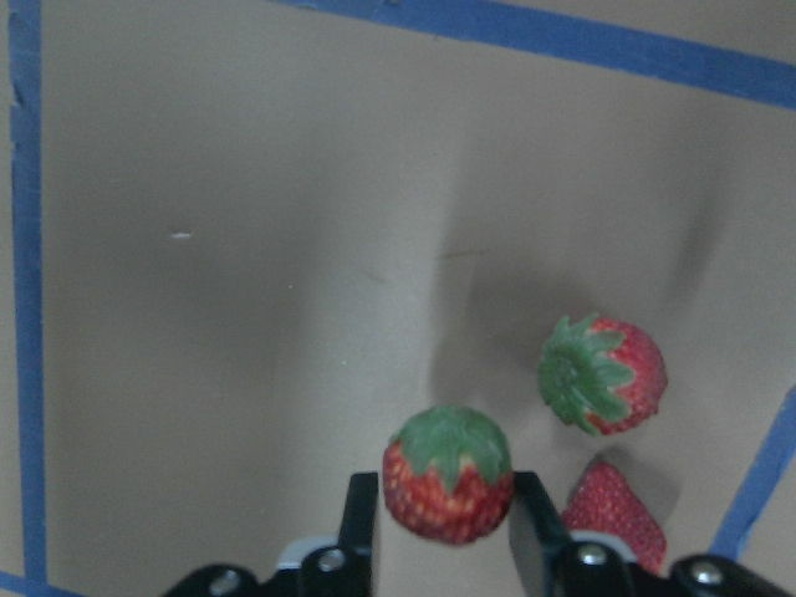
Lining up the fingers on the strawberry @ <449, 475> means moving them 0.000 meters to the right and 0.016 meters up.
